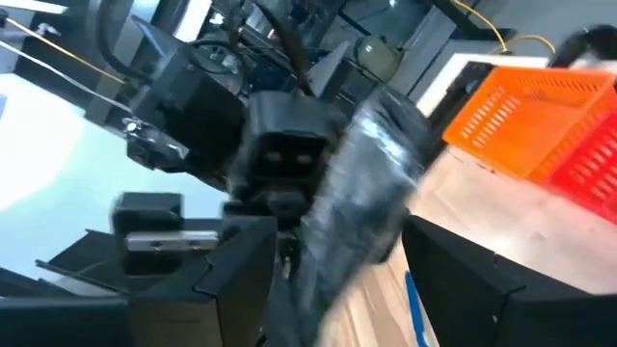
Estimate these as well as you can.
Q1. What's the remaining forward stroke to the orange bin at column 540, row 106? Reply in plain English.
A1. The along-axis distance from the fingertips to the orange bin at column 540, row 106 works out to 27.9 cm.

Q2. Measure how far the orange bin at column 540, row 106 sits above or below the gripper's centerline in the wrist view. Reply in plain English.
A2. In tool coordinates, the vertical delta from the gripper's pointing axis to the orange bin at column 540, row 106 is 0.2 cm up.

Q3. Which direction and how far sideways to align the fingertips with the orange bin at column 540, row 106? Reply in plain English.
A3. Compared with the fingertips, the orange bin at column 540, row 106 sits off to the side by 25.8 cm to the right.

